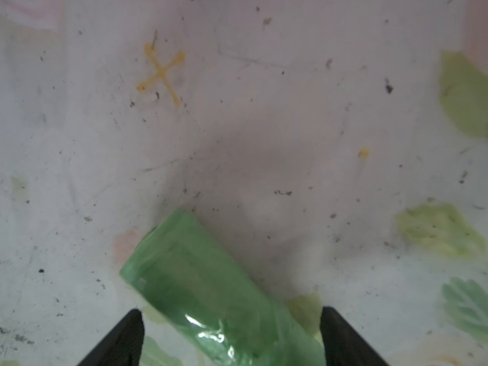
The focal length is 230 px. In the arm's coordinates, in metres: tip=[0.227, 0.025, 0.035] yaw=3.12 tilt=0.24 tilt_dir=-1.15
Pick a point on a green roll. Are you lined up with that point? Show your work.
Green roll: at (214, 299)
Where the gripper would land: (232, 318)
Offset right in the picture ≈ -0.007 m
Offset up in the picture ≈ 0.011 m
Picture right, in the arm's axes = (cos(yaw), sin(yaw)) = (cos(3.12), sin(3.12)) = (-1.000, 0.022)
Picture up, in the arm's axes = (-sin(yaw), cos(yaw)) = (-0.022, -1.000)
Move = offset right × picture right + offset up × picture up = -0.007 × (-1.000, 0.022) + 0.011 × (-0.022, -1.000) = (0.007, -0.011) m
Goal = tip + move = (0.227, 0.025) + (0.007, -0.011) = (0.234, 0.014) m
Distance to move = √(0.007² + (-0.011)²) = 0.013 m
Lined up (within 0.02 m)? 0.013 < 0.02, so yes
